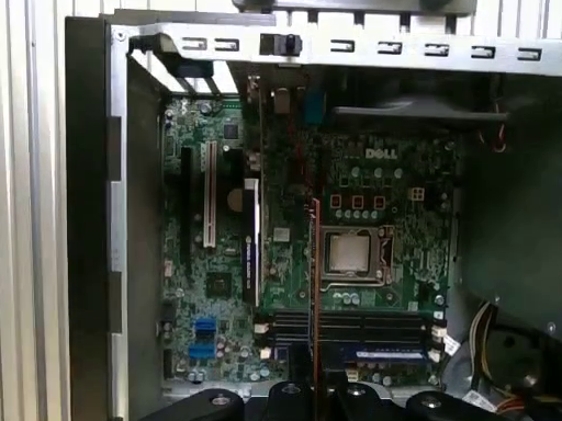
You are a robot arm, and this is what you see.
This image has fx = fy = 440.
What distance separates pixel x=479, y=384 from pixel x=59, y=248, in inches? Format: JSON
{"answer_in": 15.3}
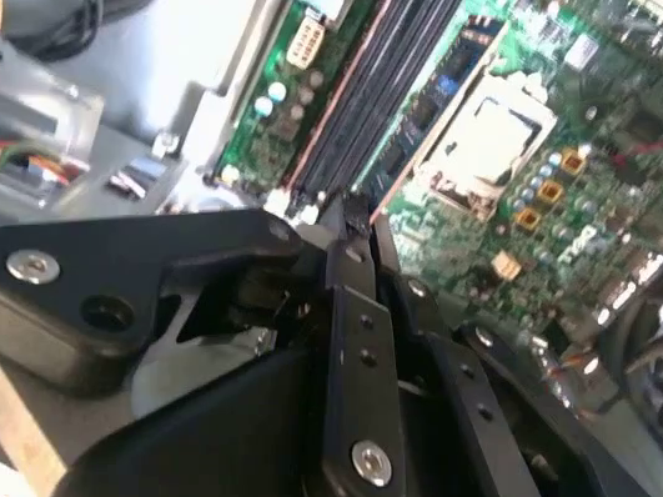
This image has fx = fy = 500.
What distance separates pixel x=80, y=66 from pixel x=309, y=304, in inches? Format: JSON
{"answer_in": 8.8}
